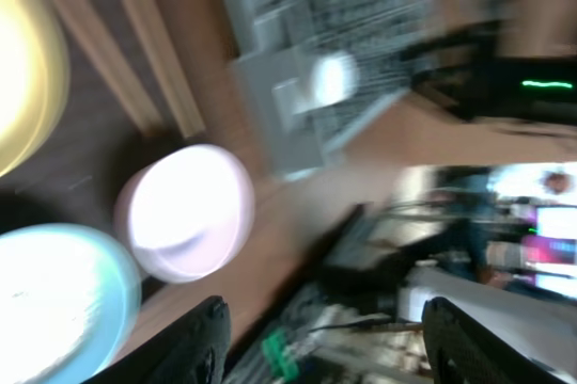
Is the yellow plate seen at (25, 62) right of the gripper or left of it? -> left
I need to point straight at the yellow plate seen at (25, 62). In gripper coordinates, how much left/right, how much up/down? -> 20.8 centimeters left and 4.9 centimeters up
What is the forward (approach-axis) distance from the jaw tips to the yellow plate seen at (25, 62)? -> 18.2 centimeters
